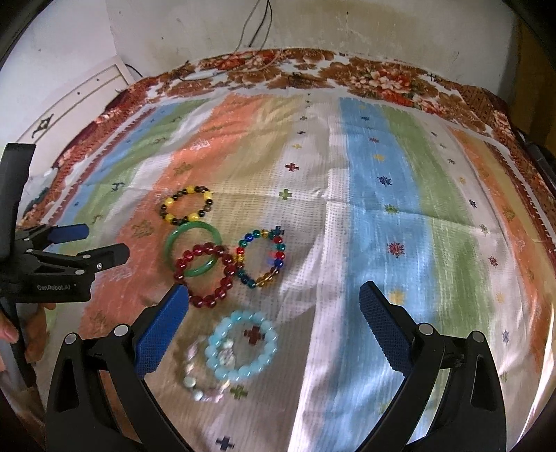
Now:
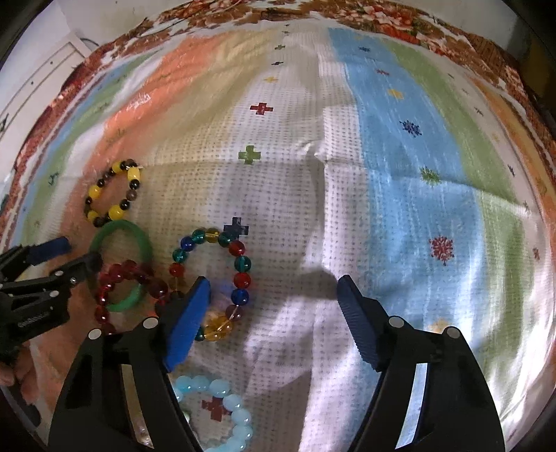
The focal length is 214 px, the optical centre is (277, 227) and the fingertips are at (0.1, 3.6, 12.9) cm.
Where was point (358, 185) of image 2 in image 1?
[345, 213]
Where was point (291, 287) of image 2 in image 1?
[306, 260]
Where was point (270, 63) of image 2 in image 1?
[297, 132]
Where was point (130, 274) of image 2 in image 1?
[208, 250]
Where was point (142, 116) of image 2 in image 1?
[204, 157]
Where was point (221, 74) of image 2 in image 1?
[262, 136]
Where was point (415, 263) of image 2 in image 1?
[376, 255]
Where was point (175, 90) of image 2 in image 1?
[229, 142]
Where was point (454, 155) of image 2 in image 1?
[414, 197]
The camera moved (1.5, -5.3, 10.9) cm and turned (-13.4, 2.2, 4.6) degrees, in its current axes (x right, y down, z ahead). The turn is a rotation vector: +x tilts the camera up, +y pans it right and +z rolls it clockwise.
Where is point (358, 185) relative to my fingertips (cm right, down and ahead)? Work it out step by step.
In image 1: (345, 213)
Lens distortion: too large to triangulate
Estimated depth ≈ 13.5 cm
Right of the camera ≈ 5.5 cm
Down from the camera ≈ -2.9 cm
From the fingertips = (right, down, depth) - fingertips = (5.5, -2.9, 13.5) - (0.1, 3.6, 12.9) = (5.4, -6.5, 0.6) cm
If I closed now, would that point be between the fingertips? no
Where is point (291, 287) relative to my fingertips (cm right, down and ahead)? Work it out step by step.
In image 1: (306, 260)
Lens distortion: small
With the camera's turn undone = (306, 260) rotated by (13.4, -2.2, -4.6) degrees = (298, 208)
Shift in y = 208 - 287 = -79 px
Pixels from centre = 208 - 227 = -19 px
Depth = (focal length · move down - pixels from centre · move ahead) / shift = (214 · (-5.3) - (-19) · 10.9) / (-79) = (-1134.2 - (-207.1)) / (-79) = -927.1 / (-79) = 11.7 cm
Right of the camera = (x - centre x) · depth / focal length = (291 - 277) · 11.7 / 214 = 0.8 cm
Down from the camera = (y - centre y) · depth / focal length = (287 - 227) · 11.7 / 214 = 3.3 cm
From the fingertips = (right, down, depth) - fingertips = (0.8, 3.3, 11.7) - (0.1, 3.6, 12.9) = (0.7, -0.3, -1.2) cm
If I closed now, would that point be between the fingertips? yes
